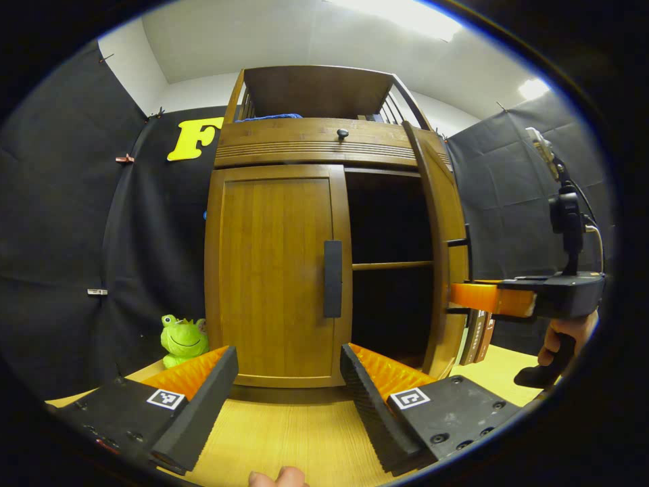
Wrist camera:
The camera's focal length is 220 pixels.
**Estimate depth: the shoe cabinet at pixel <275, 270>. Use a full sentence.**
Measured from the camera, the shoe cabinet at pixel <275, 270> is 15.3 inches away.

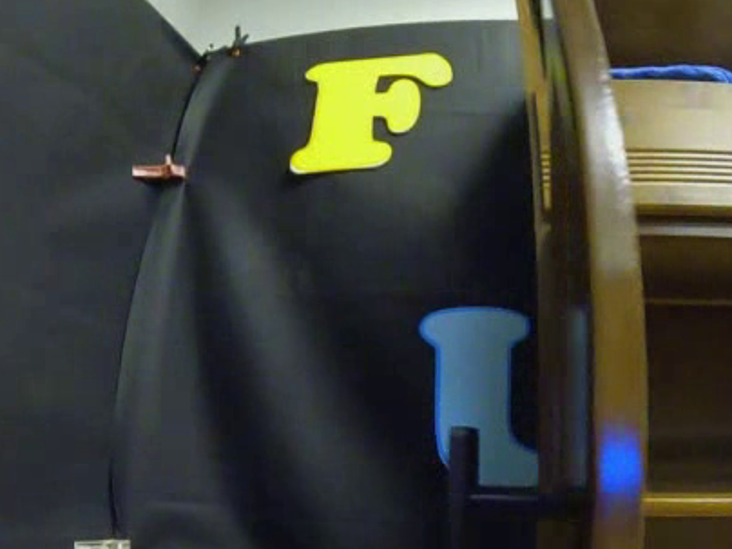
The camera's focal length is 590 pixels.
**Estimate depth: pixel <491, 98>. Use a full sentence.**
Measured from the camera, pixel <491, 98> is 41.1 inches away.

